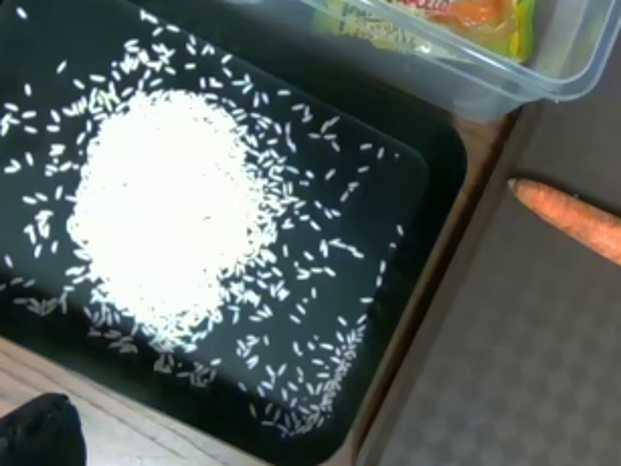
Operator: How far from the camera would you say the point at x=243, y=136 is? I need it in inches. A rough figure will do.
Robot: Approximately 14in.
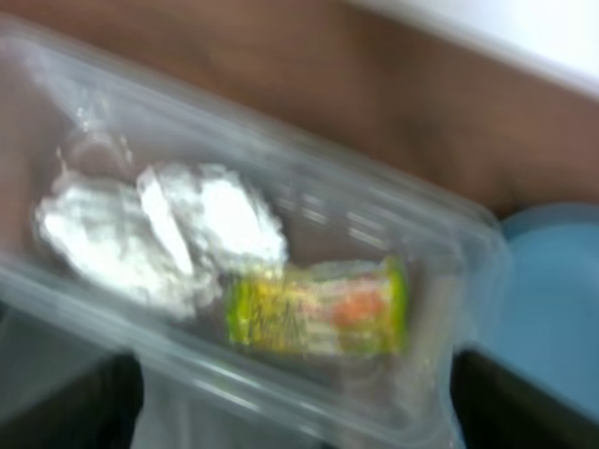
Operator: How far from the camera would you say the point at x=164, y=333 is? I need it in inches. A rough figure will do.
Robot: Approximately 11in.
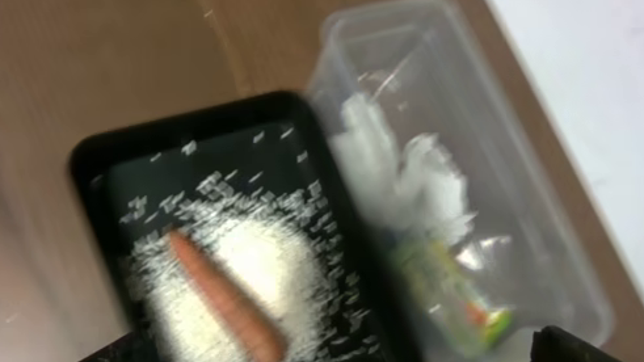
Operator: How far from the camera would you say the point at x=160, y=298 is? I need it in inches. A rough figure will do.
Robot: Approximately 12in.
